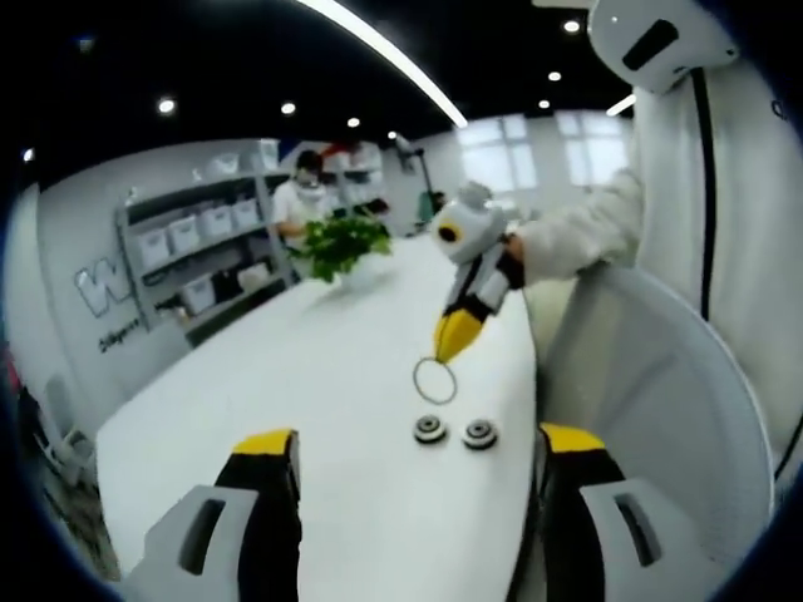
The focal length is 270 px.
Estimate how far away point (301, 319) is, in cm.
84.6
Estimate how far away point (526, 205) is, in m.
4.484
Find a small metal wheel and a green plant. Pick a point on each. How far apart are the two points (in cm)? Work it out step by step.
Small metal wheel: pixel (430, 432), depth ≈ 29.9 cm
Green plant: pixel (335, 245), depth ≈ 88.2 cm
Gap in the image plane ≈ 46.5 cm
Depth gap = 88.2 - 29.9 = 58.3 cm
Total distance = √(gap in the image plane² + depth gap²) = √(46.5² + 58.3²) = 74.6 cm
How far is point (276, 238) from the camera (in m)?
2.249
